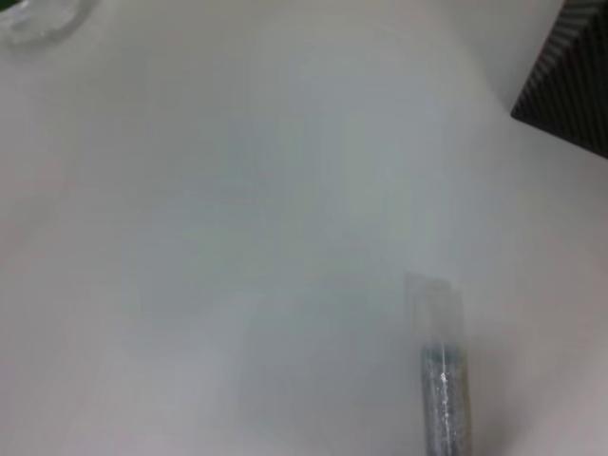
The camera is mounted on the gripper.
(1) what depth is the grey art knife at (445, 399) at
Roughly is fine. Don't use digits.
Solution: Nineteen centimetres.
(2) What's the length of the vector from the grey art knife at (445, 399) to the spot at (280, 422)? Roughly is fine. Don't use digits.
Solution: Five centimetres.
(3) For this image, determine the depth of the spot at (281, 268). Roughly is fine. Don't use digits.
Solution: Twenty centimetres.
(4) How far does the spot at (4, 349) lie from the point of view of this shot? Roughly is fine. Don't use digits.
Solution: Twenty centimetres.
